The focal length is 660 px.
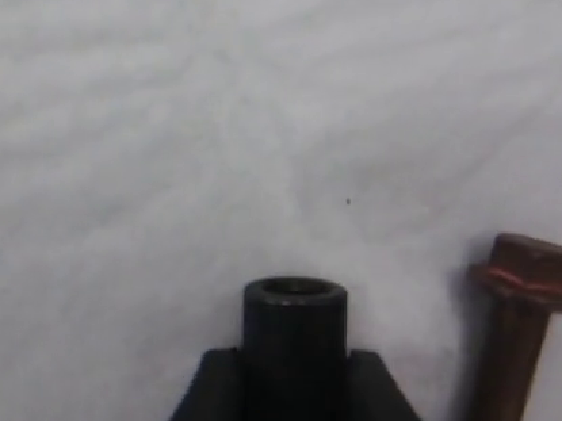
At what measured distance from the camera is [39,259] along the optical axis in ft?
0.374

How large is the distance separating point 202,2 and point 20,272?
0.181 ft

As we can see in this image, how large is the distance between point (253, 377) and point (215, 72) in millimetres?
51

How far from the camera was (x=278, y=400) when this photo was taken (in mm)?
101

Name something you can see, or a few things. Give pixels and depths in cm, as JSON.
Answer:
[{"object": "black sleeve", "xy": [294, 390], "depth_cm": 10.1}, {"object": "rust-coloured bolt", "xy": [519, 363], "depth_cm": 11.2}]

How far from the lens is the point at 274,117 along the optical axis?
0.115 meters

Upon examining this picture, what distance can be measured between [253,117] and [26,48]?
3.9 cm

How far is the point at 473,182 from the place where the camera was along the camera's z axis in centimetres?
11.9

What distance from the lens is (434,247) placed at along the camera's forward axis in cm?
12.0

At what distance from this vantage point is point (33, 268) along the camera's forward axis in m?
0.114

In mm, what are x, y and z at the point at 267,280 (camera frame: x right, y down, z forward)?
(-2, 12, 114)

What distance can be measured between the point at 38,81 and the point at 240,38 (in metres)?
0.034

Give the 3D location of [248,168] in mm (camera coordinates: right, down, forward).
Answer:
(-6, -7, 115)

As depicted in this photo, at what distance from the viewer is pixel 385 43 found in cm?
11.5

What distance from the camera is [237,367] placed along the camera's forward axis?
101 mm
